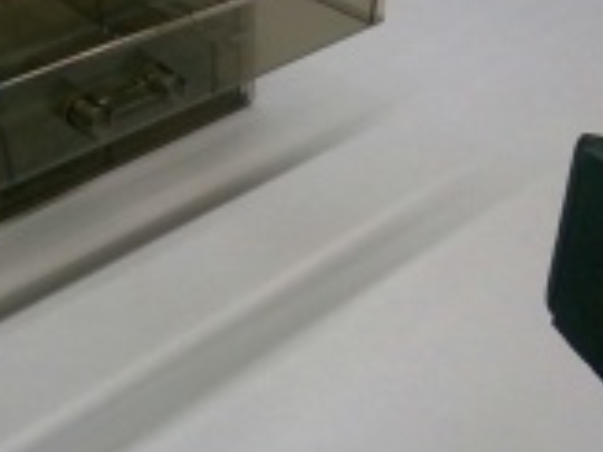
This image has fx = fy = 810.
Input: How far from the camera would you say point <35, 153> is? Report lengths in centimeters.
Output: 21.2 centimeters
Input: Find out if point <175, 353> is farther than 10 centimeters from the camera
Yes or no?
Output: Yes
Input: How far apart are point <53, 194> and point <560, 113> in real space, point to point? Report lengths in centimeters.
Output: 22.8 centimeters
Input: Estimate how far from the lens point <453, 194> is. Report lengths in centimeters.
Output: 32.9 centimeters
